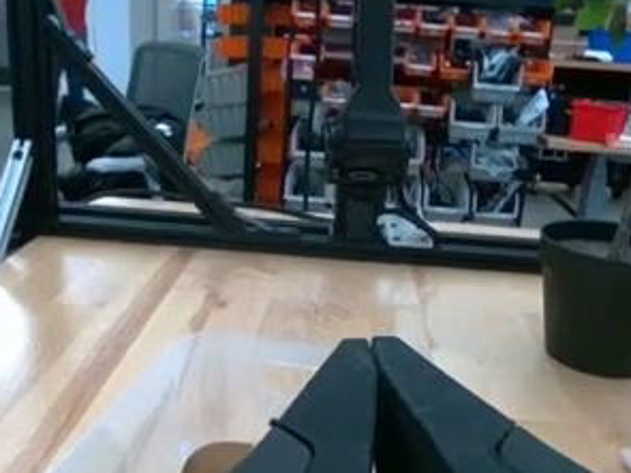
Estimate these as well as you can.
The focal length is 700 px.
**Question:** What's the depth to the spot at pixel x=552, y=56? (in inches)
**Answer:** 88

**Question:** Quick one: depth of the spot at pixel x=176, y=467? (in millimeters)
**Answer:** 389

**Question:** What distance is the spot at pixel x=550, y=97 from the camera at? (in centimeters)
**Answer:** 228

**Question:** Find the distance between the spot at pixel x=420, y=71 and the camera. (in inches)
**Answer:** 88

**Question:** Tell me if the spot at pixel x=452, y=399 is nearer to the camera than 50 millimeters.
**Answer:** Nope.

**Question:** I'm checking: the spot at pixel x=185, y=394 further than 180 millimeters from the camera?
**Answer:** Yep.

